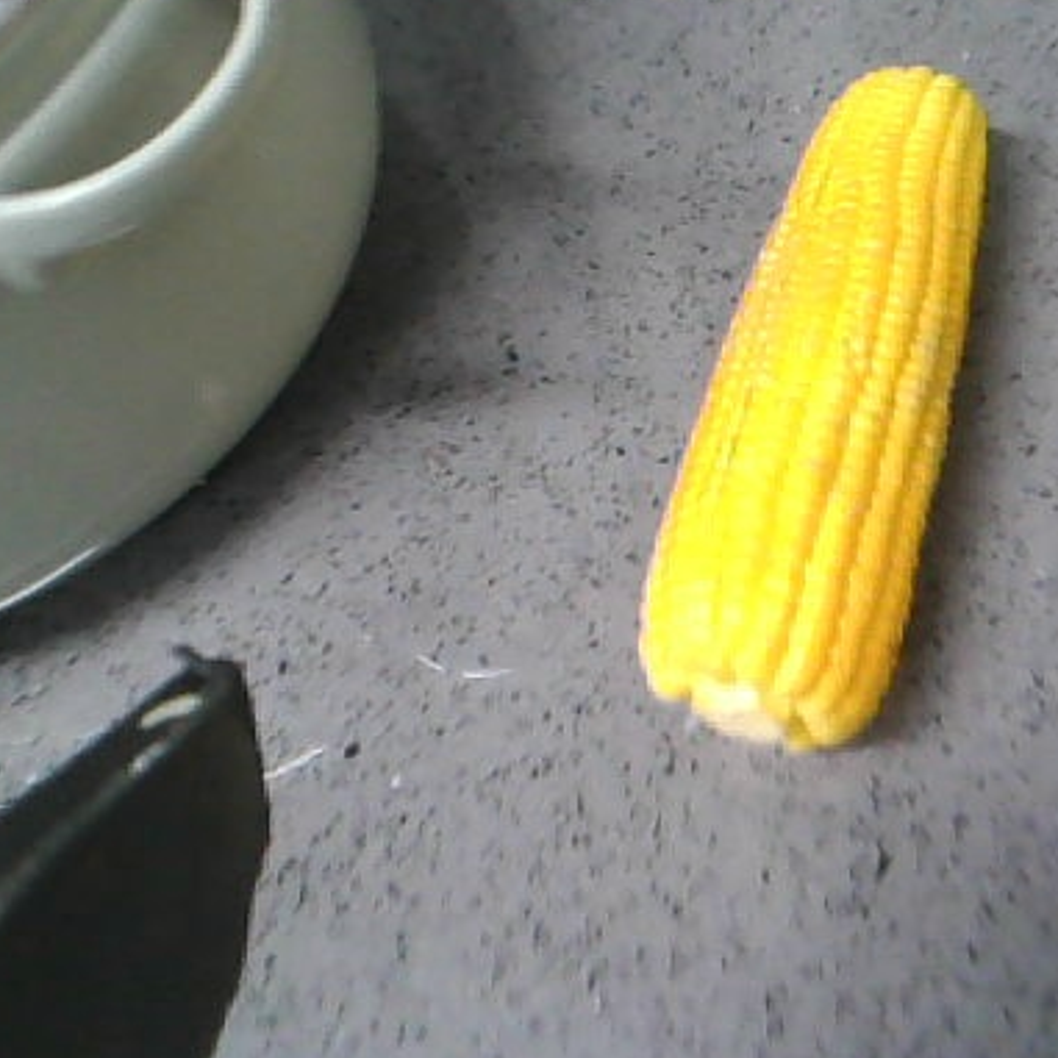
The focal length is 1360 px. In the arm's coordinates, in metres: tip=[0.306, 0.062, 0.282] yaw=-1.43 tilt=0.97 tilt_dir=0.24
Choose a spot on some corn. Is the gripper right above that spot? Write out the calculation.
Corn: at (784, 556)
Where the gripper would land: (836, 1044)
Gap right in the image ~ 0.001 m
Gap up in the image ~ 0.074 m
Image right, in the arm's axes = (cos(yaw), sin(yaw)) = (cos(-1.43), sin(-1.43)) = (0.140, -0.990)
Image up, in the arm's axes = (-sin(yaw), cos(yaw)) = (0.990, 0.140)
Move = gap right * image right + gap up * image up = 0.001 * (0.140, -0.990) + 0.074 * (0.990, 0.140) = (0.073, 0.009) m
New position = tip + move = (0.306, 0.062) + (0.073, 0.009) = (0.379, 0.071) m
Length of the move = sqrt(0.073**2 + 0.009**2) = 0.074 m
Lined up (within 0.02 m)? 0.074 >= 0.02, so no
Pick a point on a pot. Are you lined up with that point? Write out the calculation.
Pot: at (81, 76)
Where the gripper would land: (836, 1044)
Gap right in the image ~ -0.108 m
Gap up in the image ~ 0.138 m
Image right, in the arm's axes = (cos(yaw), sin(yaw)) = (cos(-1.43), sin(-1.43)) = (0.140, -0.990)
Image up, in the arm's axes = (-sin(yaw), cos(yaw)) = (0.990, 0.140)
Move = gap right * image right + gap up * image up = -0.108 * (0.140, -0.990) + 0.138 * (0.990, 0.140) = (0.122, 0.126) m
New position = tip + move = (0.306, 0.062) + (0.122, 0.126) = (0.428, 0.188) m
Length of the move = sqrt(0.122**2 + 0.126**2) = 0.175 m
Lined up (within 0.02 m)? 0.175 >= 0.02, so no
